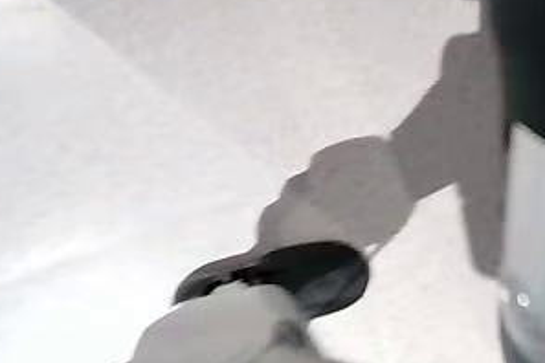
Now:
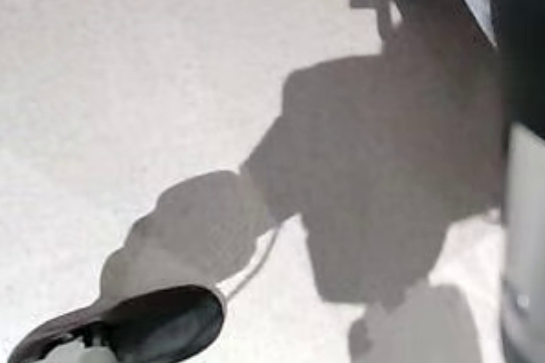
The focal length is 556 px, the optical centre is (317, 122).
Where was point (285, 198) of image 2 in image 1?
[434, 170]
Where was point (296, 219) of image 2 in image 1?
[445, 191]
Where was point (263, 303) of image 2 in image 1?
[407, 271]
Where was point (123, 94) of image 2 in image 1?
[281, 51]
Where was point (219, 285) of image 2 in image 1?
[364, 247]
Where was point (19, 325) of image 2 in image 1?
[181, 260]
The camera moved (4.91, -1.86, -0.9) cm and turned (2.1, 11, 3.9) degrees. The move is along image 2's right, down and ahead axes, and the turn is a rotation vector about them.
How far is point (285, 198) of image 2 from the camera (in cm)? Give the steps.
Match in image 1: (434, 170)
Lens distortion: small
Corrected for the turn = (434, 170) rotated by (-2.1, -11, -3.9) degrees = (329, 185)
Disparity in x = 329 - 285 = 44 px
Pixels from centre = 329 - 317 = 12 px
Depth = (focal length · move right - pixels from centre · move ahead) / disparity = (556 · 4.91 - 12 · (-0.9)) / 44 = (2729.96 - (-10.8)) / 44 = 2740.76 / 44 = 62.3 cm
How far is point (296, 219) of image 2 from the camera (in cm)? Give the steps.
Match in image 1: (445, 191)
Lens distortion: small
Corrected for the turn = (445, 191) rotated by (-2.1, -11, -3.9) degrees = (341, 205)
Disparity in x = 341 - 296 = 45 px
Pixels from centre = 341 - 317 = 24 px
Depth = (focal length · move right - pixels from centre · move ahead) / disparity = (556 · 4.91 - 24 · (-0.9)) / 45 = (2729.96 - (-21.6)) / 45 = 2751.56 / 45 = 61.1 cm
